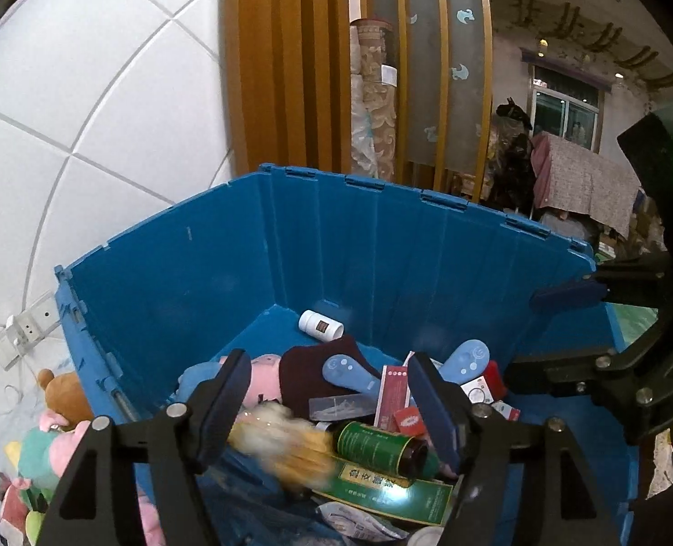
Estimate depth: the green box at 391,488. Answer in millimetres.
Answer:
roughly 242 millimetres
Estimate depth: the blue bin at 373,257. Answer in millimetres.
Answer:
roughly 433 millimetres
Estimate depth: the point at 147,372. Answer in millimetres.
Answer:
roughly 361 millimetres
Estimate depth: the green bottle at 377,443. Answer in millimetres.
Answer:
roughly 264 millimetres
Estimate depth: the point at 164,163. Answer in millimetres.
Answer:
roughly 579 millimetres
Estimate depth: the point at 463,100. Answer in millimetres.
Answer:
roughly 1090 millimetres
